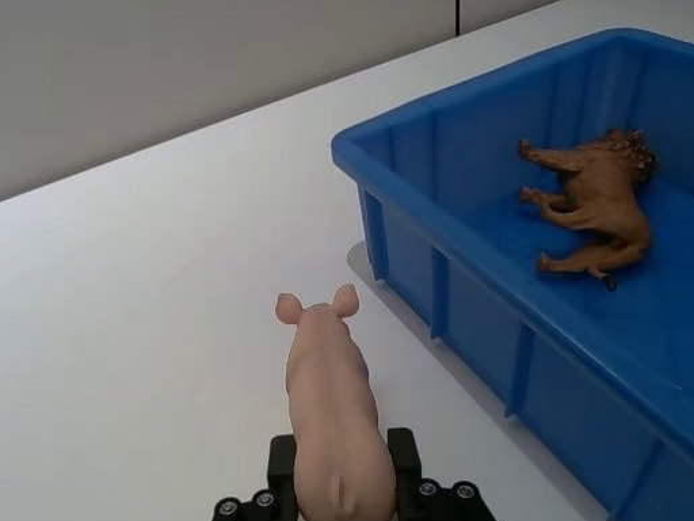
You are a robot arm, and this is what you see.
> Estimate how far from the lens the pale pink pig at [332, 422] is. Answer in millimetres. A rough figure will do. Say it as you would aloud.
One hundred fifty-seven millimetres.
> I'm trying to tell which is farther from the camera, the point at [522, 40] or the point at [472, 246].
The point at [522, 40].
> how much further is the point at [39, 126] than the point at [391, 293] from the cam
Answer in millimetres. A rough figure will do. Say it as you would aloud.
One hundred nine millimetres.
> distance camera the point at [26, 88]
Answer in millimetres. A rough figure will do. Say it as you would aloud.
Three hundred forty-eight millimetres.
> Estimate depth: the point at [561, 168]. Answer in millimetres. A rough figure will do. Say it as you would aloud.
Two hundred sixty-two millimetres.
